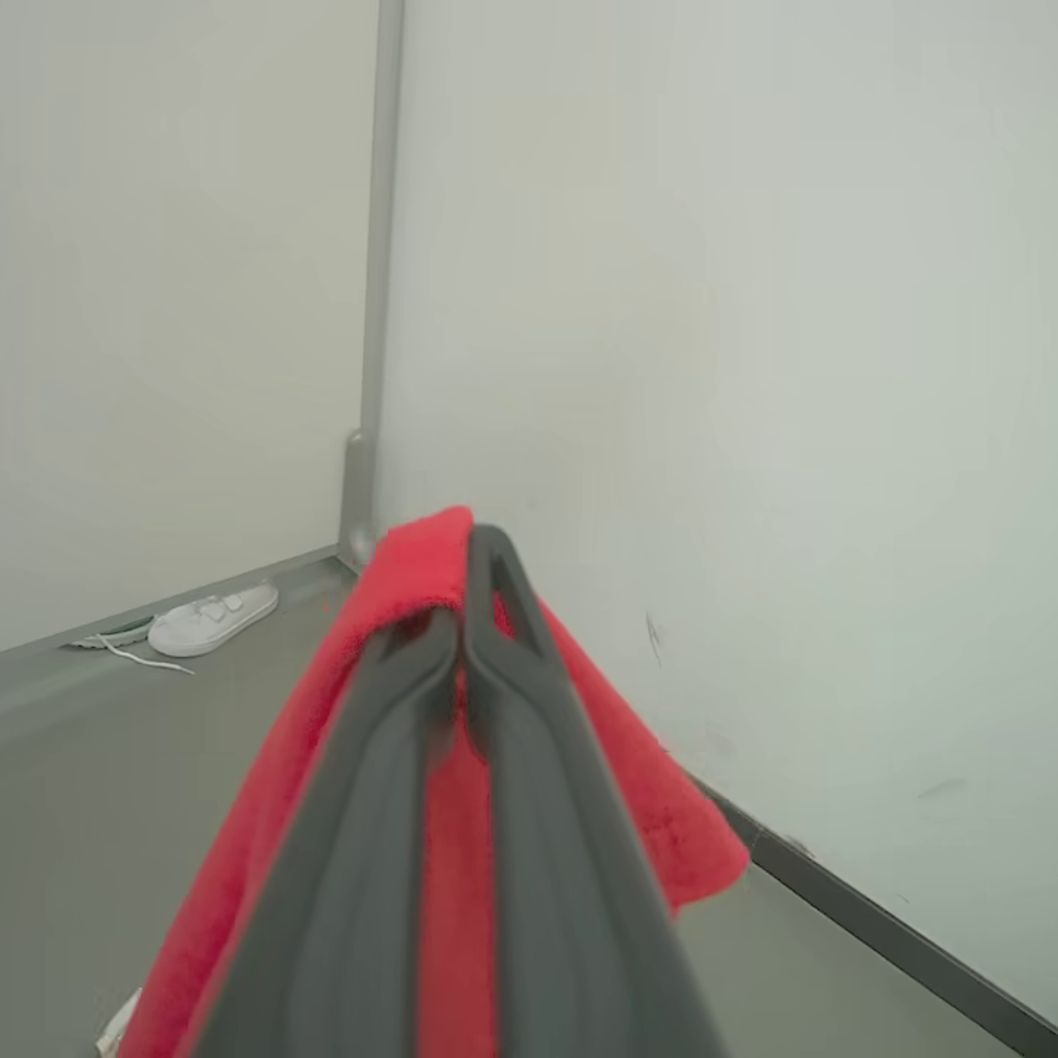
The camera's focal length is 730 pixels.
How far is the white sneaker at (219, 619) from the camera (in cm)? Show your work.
True size ~ 16.8 cm
Edge pixels: (151, 644), (276, 600)
Apparent size = sqrt((276 - 151)**2 + (644 - 600)**2) = 133 px
Depth = focal length * true size / apparent size = 730 * 16.8 / 133 = 92.2 cm
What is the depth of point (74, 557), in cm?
76.1
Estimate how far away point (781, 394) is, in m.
0.571
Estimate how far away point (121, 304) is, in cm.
68.5
